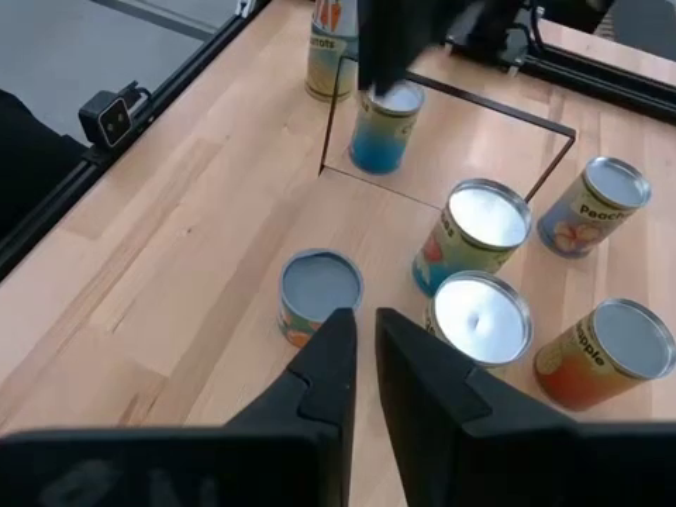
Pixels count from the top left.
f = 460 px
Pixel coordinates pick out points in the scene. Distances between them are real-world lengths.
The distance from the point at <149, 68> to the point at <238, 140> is 1.54 m.
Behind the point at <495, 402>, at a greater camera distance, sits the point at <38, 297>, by 0.35 m.
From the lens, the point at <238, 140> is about 0.56 m away.
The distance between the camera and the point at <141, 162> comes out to 0.52 m.
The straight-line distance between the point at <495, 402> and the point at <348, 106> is 0.60 m.
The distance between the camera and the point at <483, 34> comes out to 0.72 m.
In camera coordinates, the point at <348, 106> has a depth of 0.62 m.
